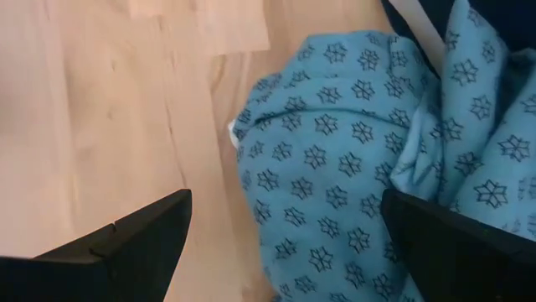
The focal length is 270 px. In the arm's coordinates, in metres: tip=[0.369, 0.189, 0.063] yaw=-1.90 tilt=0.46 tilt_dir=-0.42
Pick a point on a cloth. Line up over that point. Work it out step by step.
Cloth: pixel (335, 151)
Spot straight below the gripper: (290, 197)
Gap right in the picture ≈ 0.017 m
Gap up in the picture ≈ 0.018 m
Picture right, in the arm's axes = (cos(yaw), sin(yaw)) = (cos(-1.90), sin(-1.90)) = (-0.323, -0.946)
Picture up, in the arm's axes = (-sin(yaw), cos(yaw)) = (0.946, -0.323)
Move = gap right × picture right + gap up × picture up = 0.017 × (-0.323, -0.946) + 0.018 × (0.946, -0.323) = (0.012, -0.022) m
Goal = tip + move = (0.369, 0.189) + (0.012, -0.022) = (0.381, 0.167) m
Length of the move = √(0.012² + (-0.022)²) = 0.025 m
Already lined up (within 0.02 m)? 0.025 ≥ 0.02, so no
